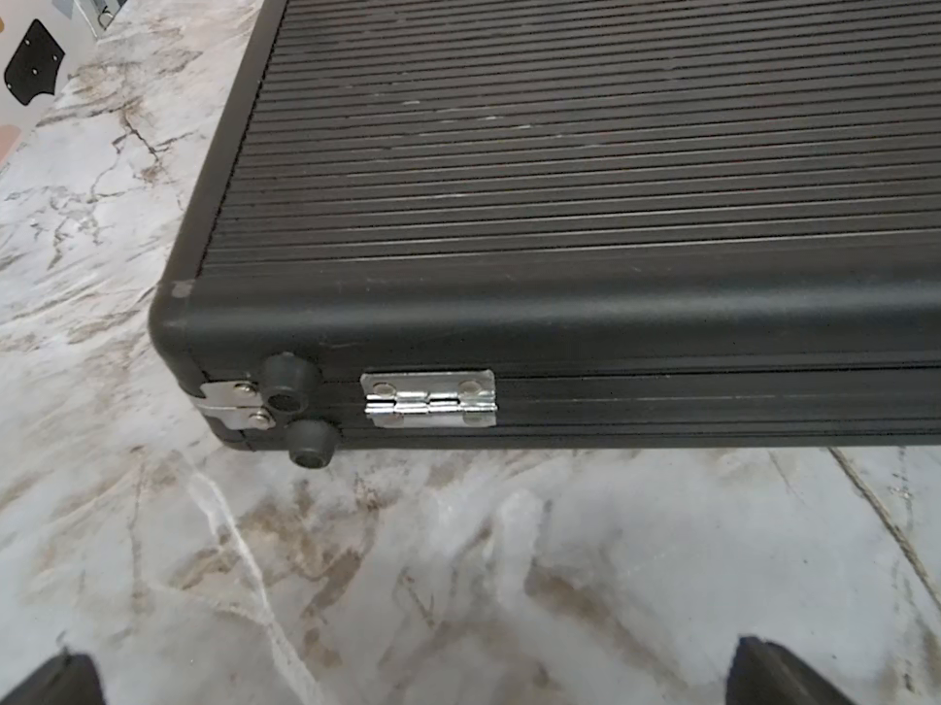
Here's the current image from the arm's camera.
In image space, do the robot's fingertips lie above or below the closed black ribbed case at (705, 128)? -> Below.
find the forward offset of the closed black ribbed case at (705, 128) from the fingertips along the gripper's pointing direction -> Approximately 11.1 cm.
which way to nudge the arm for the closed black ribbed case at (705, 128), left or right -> Right.
